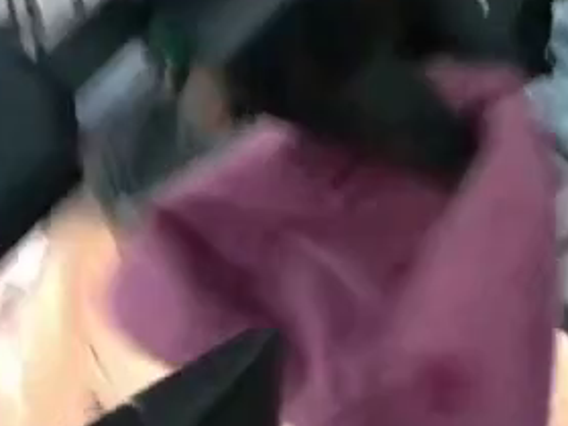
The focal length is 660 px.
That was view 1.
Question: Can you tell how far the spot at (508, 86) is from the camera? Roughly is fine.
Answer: 0.14m

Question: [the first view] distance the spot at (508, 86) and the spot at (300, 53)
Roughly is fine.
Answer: 0.05m

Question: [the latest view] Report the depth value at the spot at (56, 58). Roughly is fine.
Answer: 0.13m

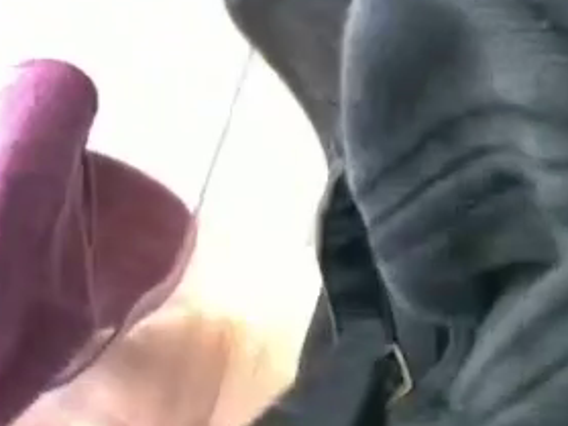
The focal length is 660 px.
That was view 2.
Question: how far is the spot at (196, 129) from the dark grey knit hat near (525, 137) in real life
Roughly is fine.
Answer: 0.35m

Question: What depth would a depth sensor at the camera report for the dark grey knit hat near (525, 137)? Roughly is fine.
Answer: 0.08m

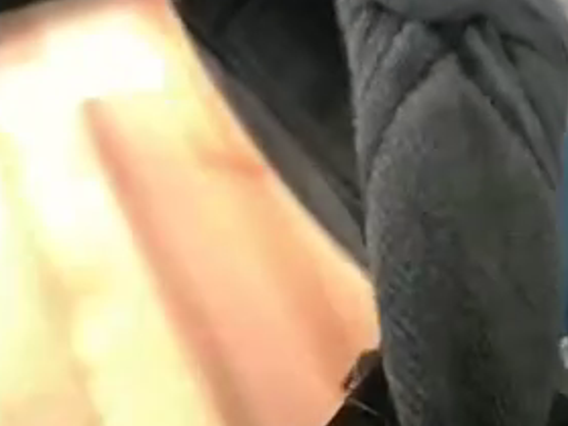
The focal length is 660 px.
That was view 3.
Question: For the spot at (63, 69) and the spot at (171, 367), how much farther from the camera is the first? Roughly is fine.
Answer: 0.11m

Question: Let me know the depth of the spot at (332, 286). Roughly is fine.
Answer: 0.29m

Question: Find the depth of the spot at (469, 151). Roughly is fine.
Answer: 0.06m

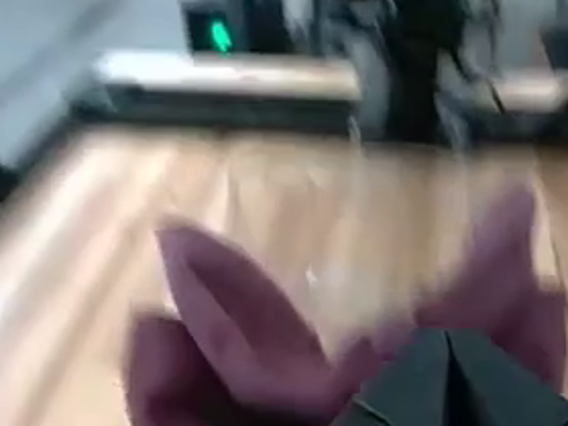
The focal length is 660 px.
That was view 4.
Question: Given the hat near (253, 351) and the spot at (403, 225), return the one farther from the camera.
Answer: The spot at (403, 225)

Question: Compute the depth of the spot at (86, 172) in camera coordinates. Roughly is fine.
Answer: 0.71m

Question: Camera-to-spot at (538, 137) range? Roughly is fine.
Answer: 0.70m

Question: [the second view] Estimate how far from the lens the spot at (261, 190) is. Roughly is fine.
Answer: 0.37m

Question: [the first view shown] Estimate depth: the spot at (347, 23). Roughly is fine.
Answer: 0.12m

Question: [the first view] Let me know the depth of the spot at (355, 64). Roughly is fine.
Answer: 0.13m

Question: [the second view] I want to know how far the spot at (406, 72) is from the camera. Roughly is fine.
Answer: 0.08m

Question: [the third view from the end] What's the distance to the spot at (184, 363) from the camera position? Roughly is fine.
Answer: 0.32m

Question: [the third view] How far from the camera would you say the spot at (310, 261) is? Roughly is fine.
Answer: 0.29m

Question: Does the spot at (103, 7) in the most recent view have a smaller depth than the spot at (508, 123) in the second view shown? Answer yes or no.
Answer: No

